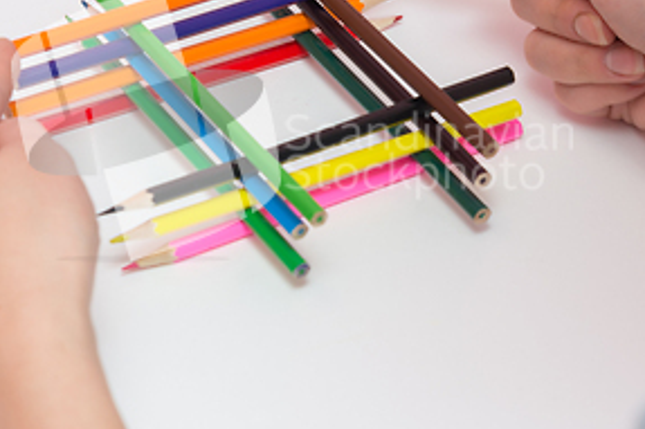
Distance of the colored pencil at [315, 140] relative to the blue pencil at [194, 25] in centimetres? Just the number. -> 8.0
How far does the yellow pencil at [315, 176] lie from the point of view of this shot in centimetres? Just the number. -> 54.3
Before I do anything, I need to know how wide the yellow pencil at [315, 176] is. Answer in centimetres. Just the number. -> 0.8
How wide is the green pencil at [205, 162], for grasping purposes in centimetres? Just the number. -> 0.7
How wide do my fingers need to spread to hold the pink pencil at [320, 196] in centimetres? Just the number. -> 0.7
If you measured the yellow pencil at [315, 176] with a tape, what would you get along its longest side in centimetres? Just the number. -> 16.8
